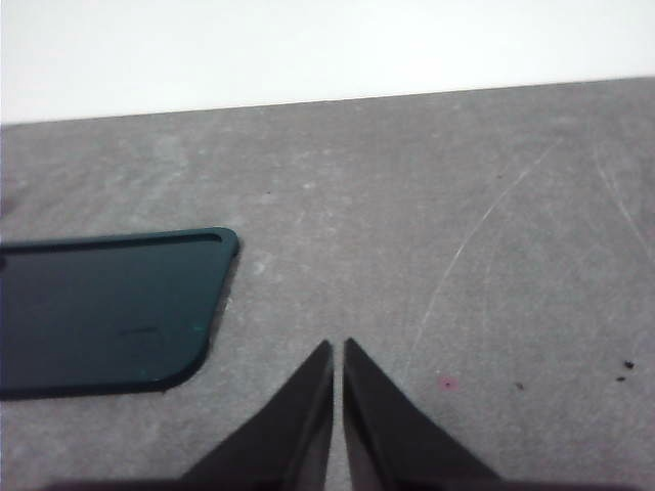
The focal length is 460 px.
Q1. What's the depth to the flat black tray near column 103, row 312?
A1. The distance between the camera and the flat black tray near column 103, row 312 comes out to 318 millimeters.

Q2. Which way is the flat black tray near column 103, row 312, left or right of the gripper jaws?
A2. With respect to the fingers, the flat black tray near column 103, row 312 is located on the left.

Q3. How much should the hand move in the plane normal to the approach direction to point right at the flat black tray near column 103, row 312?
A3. To line the gripper up with the flat black tray near column 103, row 312 in its own frame, it should move 160 millimeters left and 87 millimeters down.

